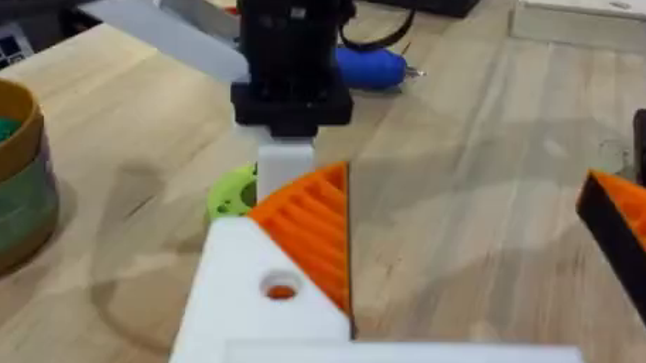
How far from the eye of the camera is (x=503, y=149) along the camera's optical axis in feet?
1.625

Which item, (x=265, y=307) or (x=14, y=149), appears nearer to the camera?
(x=265, y=307)

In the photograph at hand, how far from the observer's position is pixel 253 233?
5.97 inches

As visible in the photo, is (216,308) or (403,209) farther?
(403,209)

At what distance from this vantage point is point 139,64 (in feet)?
2.102

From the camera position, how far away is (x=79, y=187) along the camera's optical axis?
1.484 feet

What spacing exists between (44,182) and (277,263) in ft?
0.977

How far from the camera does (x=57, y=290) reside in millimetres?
365

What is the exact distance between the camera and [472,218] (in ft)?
1.371

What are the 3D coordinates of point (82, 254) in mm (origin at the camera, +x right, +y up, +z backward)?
(-177, -54, -391)

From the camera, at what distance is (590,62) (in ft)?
2.122

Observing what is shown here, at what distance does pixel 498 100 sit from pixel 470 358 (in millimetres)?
509

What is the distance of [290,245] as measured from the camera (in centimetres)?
15.6

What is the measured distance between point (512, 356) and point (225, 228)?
8.5 centimetres

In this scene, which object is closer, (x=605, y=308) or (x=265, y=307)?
(x=265, y=307)

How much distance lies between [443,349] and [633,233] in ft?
0.322

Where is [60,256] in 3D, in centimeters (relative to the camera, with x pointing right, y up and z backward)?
(-19.3, -5.5, -39.0)
